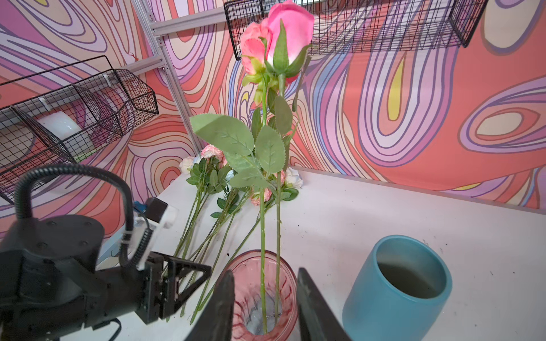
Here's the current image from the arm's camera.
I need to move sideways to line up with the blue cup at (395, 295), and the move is 13.2cm to the right.
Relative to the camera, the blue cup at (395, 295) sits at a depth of 19.2cm.
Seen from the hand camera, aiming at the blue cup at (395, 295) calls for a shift down.
